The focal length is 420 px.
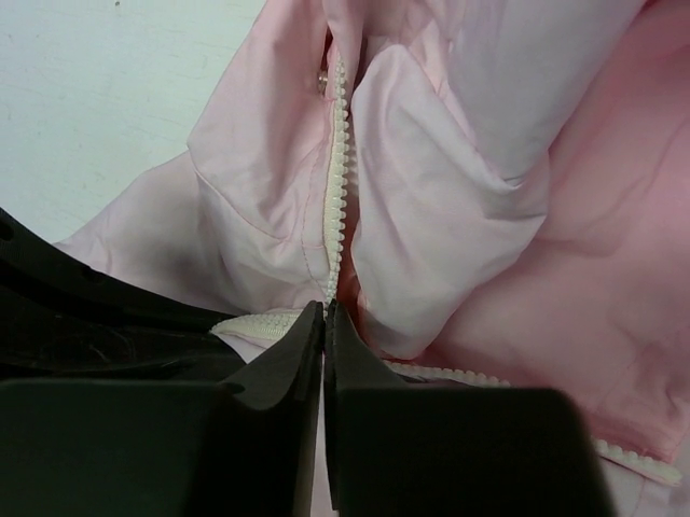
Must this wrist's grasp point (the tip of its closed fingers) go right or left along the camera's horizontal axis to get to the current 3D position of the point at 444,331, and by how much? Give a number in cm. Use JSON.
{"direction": "right", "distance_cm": 4.5}

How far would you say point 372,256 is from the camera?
139mm

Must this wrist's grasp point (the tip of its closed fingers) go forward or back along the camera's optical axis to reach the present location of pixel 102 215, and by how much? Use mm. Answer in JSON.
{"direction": "forward", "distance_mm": 82}

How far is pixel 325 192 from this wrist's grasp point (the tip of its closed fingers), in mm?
42

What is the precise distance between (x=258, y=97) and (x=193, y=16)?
0.409 ft

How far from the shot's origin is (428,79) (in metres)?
0.132

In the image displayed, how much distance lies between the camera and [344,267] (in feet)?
0.491

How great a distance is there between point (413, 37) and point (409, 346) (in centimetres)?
10.8

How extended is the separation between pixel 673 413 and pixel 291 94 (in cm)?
16.8

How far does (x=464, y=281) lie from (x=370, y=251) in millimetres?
31

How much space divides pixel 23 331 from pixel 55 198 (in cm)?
21.4

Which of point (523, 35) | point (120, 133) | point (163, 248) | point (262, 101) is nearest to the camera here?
point (523, 35)

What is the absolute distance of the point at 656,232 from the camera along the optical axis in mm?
134

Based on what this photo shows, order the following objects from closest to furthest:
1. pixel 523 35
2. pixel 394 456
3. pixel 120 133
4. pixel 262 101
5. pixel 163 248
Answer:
pixel 394 456 < pixel 523 35 < pixel 262 101 < pixel 163 248 < pixel 120 133

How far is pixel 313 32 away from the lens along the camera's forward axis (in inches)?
6.15

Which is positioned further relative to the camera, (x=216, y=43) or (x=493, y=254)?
(x=216, y=43)

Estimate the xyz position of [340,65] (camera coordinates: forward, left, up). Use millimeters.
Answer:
(149, 2, 71)

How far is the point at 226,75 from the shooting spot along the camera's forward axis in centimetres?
15.2

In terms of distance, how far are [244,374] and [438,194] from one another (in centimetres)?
8.0

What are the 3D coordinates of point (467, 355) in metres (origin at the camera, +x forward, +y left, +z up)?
(0.162, -0.047, -0.035)

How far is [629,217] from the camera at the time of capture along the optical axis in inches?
5.41

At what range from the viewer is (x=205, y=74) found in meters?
0.226

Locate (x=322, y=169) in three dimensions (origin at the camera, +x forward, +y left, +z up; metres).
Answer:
(0.144, 0.008, 0.033)

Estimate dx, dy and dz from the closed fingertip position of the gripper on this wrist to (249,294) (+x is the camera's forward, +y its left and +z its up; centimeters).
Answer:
(2.4, 3.3, 0.4)

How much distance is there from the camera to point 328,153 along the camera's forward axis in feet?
0.480

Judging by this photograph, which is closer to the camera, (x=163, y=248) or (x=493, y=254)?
(x=493, y=254)

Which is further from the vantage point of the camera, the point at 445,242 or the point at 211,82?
the point at 211,82
